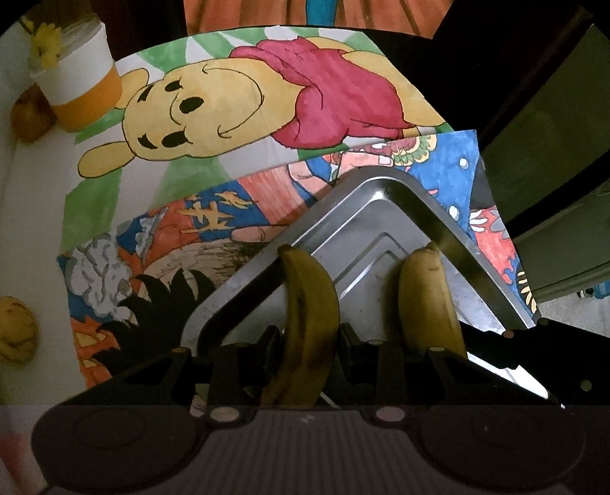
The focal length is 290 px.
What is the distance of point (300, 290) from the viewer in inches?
5.87

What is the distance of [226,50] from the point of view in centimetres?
24.3

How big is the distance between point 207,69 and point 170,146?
10.9 cm

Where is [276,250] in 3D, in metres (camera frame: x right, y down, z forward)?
(-0.019, -0.008, 0.171)

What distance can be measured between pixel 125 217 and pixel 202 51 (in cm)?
21.6

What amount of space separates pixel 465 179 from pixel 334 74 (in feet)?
0.572

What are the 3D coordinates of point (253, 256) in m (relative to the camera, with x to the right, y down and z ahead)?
(-0.033, -0.004, 0.170)

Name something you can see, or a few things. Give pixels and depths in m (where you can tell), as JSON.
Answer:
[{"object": "orange fruit", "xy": [28, 118]}, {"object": "steel tray", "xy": [381, 182], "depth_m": 0.195}, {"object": "dark-spotted banana", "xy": [311, 304], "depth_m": 0.146}]

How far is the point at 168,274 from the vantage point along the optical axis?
172 millimetres

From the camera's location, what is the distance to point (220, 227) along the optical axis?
0.589 feet

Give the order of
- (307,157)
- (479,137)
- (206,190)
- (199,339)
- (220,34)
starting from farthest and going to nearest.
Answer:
(479,137) > (220,34) > (307,157) > (206,190) > (199,339)

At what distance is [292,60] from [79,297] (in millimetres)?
306

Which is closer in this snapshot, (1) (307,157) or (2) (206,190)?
(2) (206,190)

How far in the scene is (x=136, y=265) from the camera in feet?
0.553

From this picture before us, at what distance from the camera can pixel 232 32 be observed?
254mm

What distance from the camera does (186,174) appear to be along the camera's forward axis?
0.640ft

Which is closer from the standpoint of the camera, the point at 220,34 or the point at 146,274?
the point at 146,274

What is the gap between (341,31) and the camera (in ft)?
0.966
